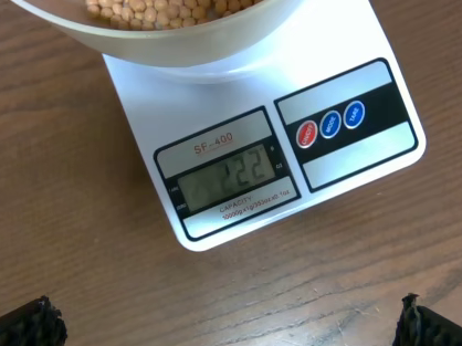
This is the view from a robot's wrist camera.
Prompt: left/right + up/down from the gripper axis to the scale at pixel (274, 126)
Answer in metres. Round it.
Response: 0.02 to the right; 0.02 up

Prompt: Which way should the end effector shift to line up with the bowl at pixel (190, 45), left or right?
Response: left

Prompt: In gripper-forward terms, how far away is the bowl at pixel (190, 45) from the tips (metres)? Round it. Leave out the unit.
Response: 0.07

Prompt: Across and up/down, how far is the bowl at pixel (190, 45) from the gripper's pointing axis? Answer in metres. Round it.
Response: 0.01 to the left; 0.06 up

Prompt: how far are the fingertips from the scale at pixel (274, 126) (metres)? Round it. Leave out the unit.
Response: 0.13

